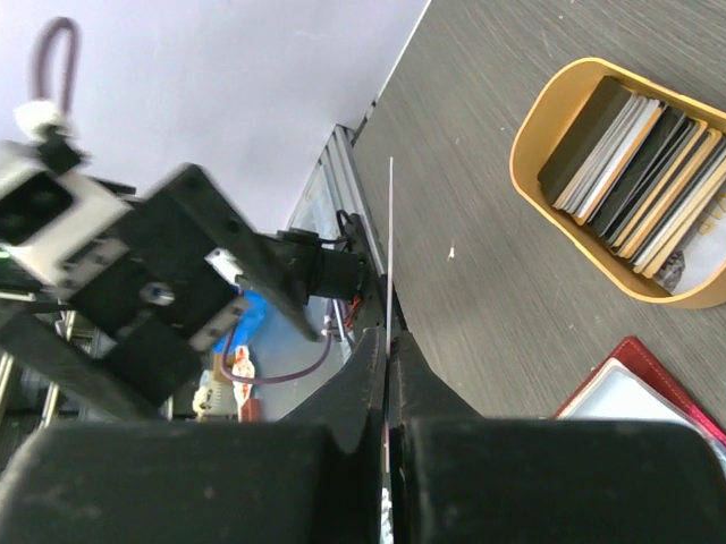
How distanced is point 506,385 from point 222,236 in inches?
9.85

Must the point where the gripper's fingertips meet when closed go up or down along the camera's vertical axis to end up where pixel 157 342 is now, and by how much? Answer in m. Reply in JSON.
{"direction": "down", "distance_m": 0.022}

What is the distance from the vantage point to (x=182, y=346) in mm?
303

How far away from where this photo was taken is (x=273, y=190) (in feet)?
2.96

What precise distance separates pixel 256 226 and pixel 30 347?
708mm

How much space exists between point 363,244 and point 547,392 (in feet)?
1.16

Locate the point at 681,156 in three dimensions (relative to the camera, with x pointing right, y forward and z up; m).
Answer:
(0.185, 0.271, 0.067)

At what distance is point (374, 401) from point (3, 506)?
61mm

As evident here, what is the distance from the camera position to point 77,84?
70.5cm

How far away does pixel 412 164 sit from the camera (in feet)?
1.94

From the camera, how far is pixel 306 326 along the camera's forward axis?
26.8 cm

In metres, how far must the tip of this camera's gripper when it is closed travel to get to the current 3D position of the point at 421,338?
0.37

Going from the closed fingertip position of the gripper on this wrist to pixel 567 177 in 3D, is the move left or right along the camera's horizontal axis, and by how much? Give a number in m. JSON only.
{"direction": "right", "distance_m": 0.135}

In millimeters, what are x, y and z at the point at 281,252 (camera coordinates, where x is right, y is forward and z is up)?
(-90, 561, 22)

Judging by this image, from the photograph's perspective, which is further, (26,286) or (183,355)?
(26,286)

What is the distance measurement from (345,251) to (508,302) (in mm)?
313

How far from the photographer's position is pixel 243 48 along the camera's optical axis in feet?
2.33

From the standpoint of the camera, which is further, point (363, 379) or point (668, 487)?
point (363, 379)

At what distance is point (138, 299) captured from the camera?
11.69 inches

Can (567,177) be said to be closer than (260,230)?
Yes

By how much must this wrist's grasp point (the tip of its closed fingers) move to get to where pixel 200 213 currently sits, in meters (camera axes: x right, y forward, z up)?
(-0.098, 0.134, 0.053)

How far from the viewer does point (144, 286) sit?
11.68 inches

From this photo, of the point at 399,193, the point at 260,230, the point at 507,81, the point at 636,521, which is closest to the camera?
the point at 636,521

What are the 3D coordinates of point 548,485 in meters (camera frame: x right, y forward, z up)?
(0.012, 0.030, -0.013)

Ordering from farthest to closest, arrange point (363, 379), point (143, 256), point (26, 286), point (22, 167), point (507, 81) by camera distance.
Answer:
point (507, 81) → point (26, 286) → point (143, 256) → point (22, 167) → point (363, 379)

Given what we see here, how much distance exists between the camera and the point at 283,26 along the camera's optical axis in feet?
2.30

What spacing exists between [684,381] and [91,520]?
31.5 cm
